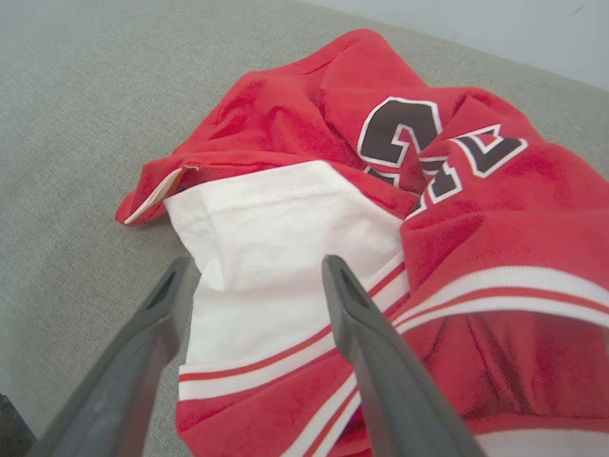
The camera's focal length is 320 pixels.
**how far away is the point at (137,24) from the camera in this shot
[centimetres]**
32.9 centimetres.

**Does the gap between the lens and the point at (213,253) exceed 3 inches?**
yes

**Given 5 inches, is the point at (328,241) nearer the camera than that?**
no

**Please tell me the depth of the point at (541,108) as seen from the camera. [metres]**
Estimated at 0.258 metres.

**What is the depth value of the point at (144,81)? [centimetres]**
Roughly 27.0 centimetres.

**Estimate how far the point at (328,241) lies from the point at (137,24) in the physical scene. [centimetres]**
That's roughly 34.8 centimetres.

